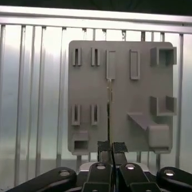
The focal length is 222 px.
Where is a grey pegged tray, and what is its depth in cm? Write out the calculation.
Position in the image: (142, 91)
Edge pixels: (68, 97), (176, 97)
Span in pixels = 176 − 68 = 108 px
True span ≈ 20.2 cm
Distance = focal length × true span / span in pixels = 222 × 20.2 / 108 = 41.5 cm
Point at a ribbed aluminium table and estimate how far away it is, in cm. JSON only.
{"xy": [19, 114], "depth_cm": 43.0}
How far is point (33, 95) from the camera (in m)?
0.432
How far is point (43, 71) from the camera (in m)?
0.435
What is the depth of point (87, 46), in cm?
43.4
